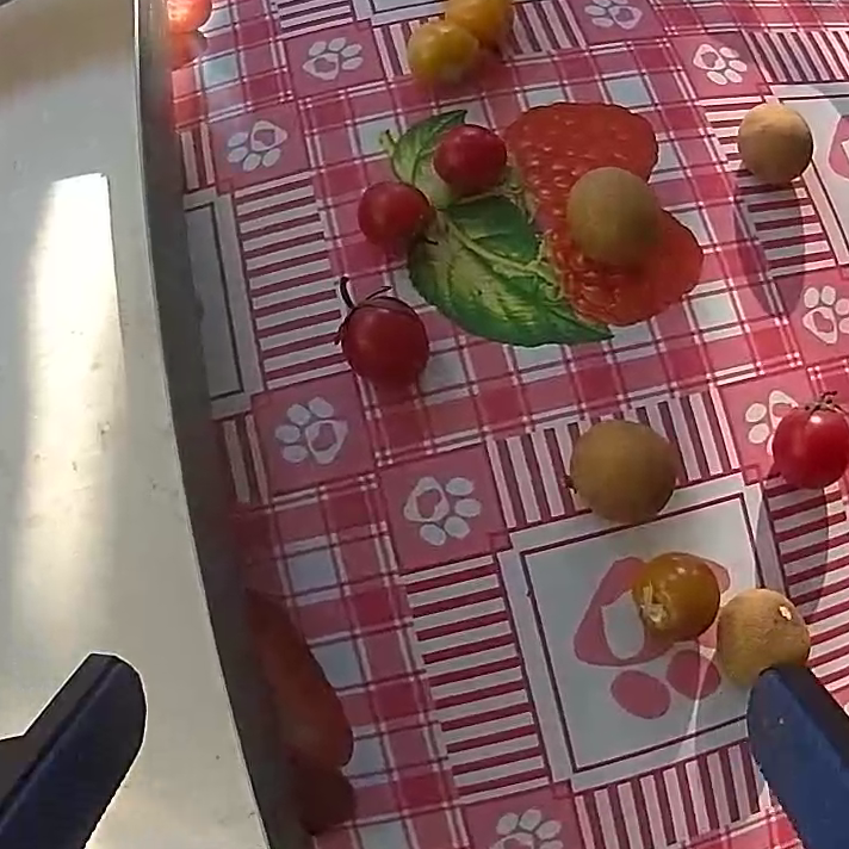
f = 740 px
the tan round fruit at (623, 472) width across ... 2.8 centimeters
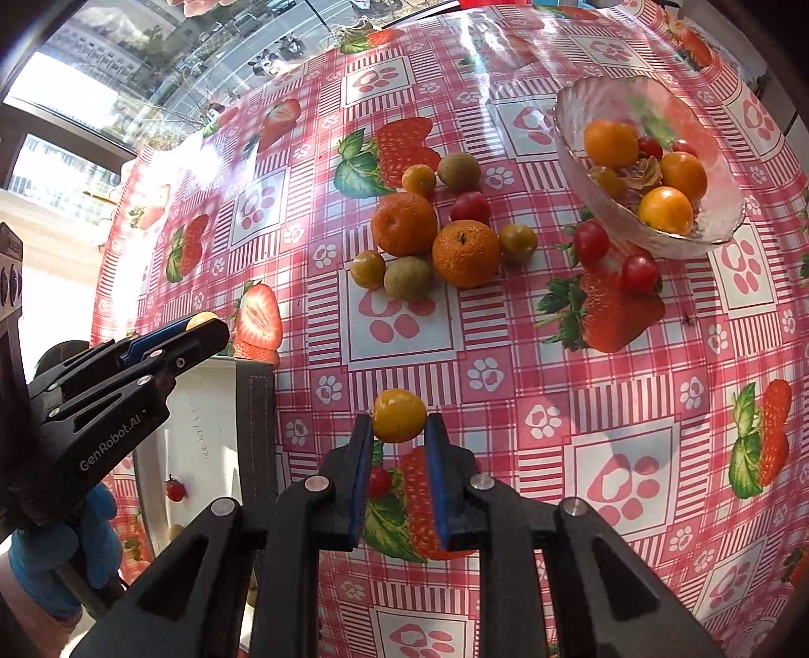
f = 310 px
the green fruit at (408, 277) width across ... 2.7 centimeters
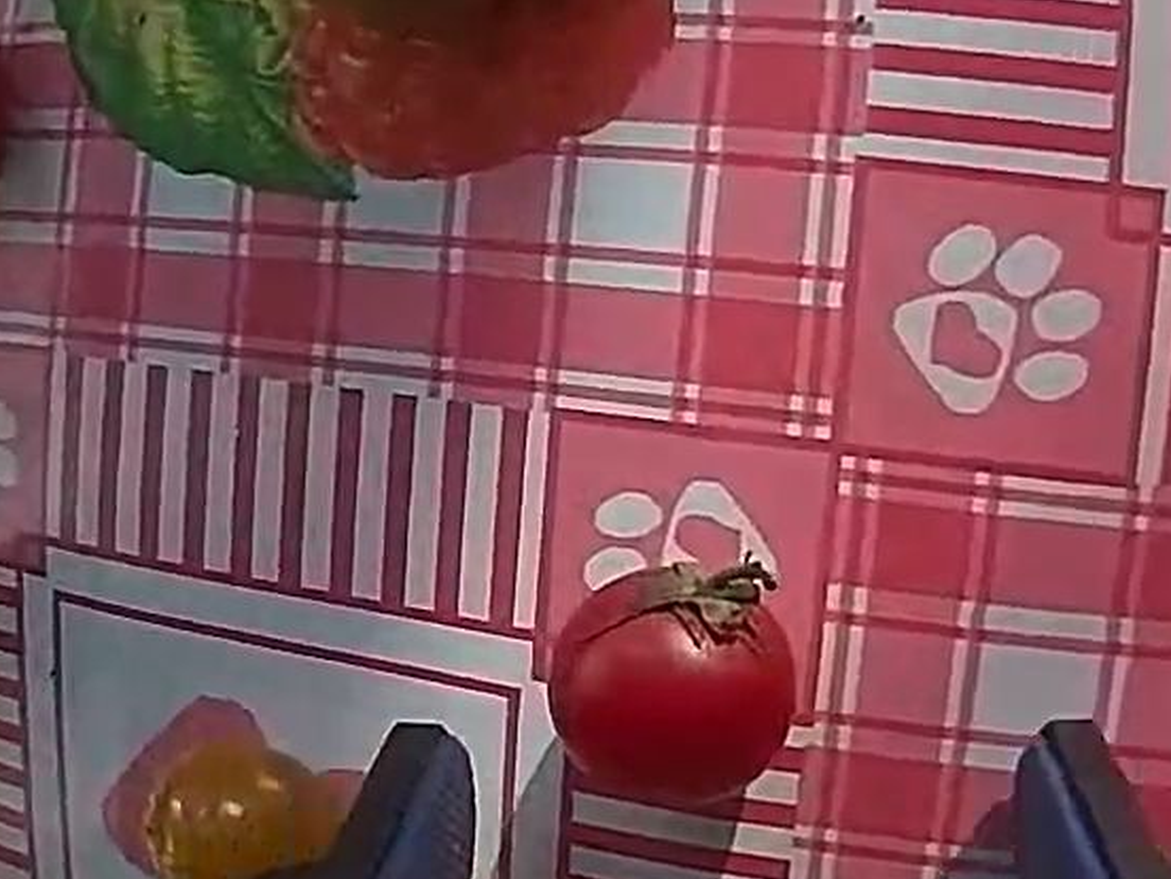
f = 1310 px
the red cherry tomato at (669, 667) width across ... 2.3 centimeters
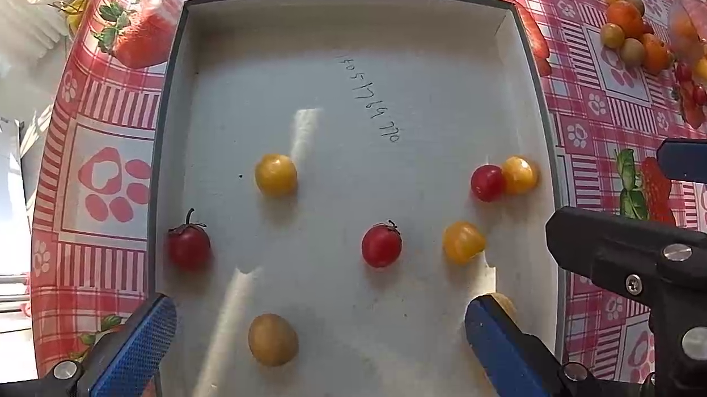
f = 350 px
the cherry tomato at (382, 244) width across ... 2.0 centimeters
